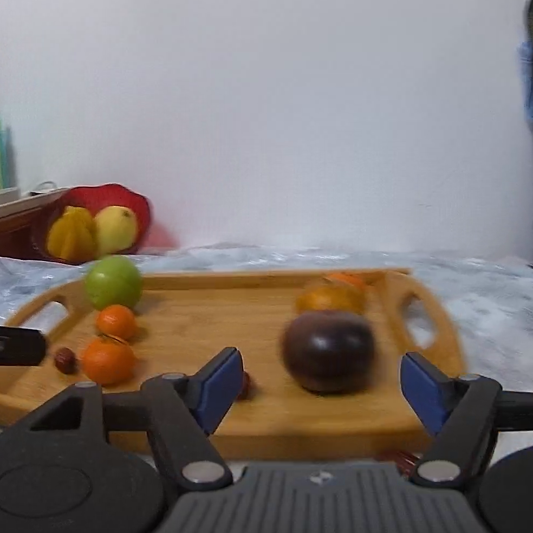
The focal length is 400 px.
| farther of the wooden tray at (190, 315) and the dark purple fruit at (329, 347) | wooden tray |
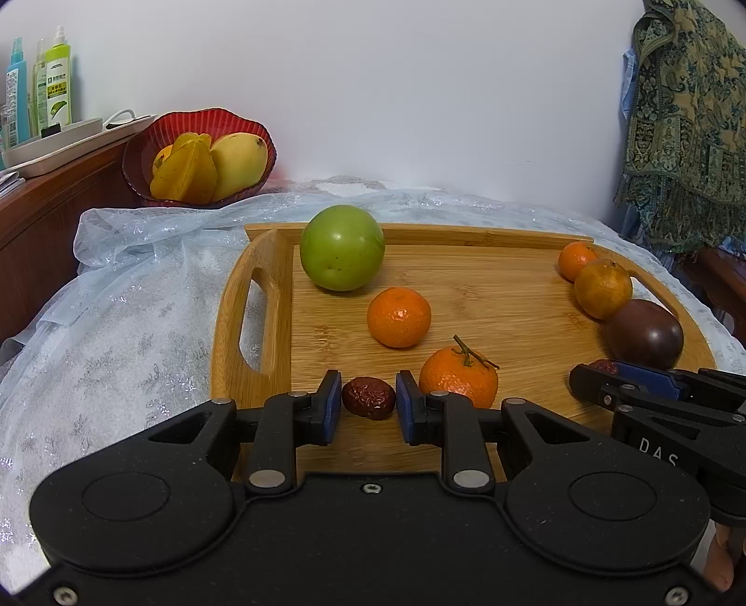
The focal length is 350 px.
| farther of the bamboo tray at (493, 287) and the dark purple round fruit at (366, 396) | bamboo tray |
